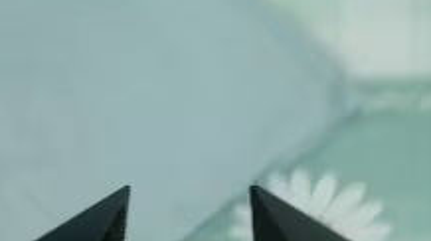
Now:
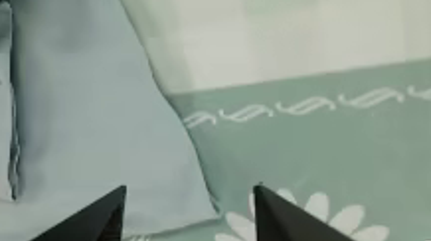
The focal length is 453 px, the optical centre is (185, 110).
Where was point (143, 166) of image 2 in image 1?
[175, 147]
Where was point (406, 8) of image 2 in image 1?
[410, 35]
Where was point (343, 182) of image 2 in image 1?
[345, 169]
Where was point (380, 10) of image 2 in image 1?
[390, 35]
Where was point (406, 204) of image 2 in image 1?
[393, 189]
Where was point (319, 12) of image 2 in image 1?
[342, 31]
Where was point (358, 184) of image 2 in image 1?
[358, 171]
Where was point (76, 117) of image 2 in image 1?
[119, 100]
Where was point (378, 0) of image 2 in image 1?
[389, 27]
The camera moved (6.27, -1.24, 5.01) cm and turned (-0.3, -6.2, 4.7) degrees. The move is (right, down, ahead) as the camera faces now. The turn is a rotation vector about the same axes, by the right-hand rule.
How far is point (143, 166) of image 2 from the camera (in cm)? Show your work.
Match in image 1: (175, 147)
Lens distortion: small
Corrected for the turn = (175, 147) rotated by (0.3, 6.2, -4.7) degrees = (227, 143)
Shift in x = 227 - 143 = 84 px
Pixels from centre = 227 - 185 = 42 px
Depth = (focal length × move right - pixels from centre × move ahead) / shift = (453 × 6.27 - 42 × 5.01) / 84 = (2840.31 - 210.42) / 84 = 2629.89 / 84 = 31.3 cm
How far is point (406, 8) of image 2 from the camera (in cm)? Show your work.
Match in image 1: (410, 35)
Lens distortion: small
Corrected for the turn = (410, 35) rotated by (0.3, 6.2, -4.7) degrees = (467, 6)
Shift in x = 467 - 406 = 61 px
Pixels from centre = 467 - 185 = 282 px
Depth = (focal length × move right - pixels from centre × move ahead) / shift = (453 × 6.27 - 282 × 5.01) / 61 = (2840.31 - 1412.82) / 61 = 1427.49 / 61 = 23.4 cm
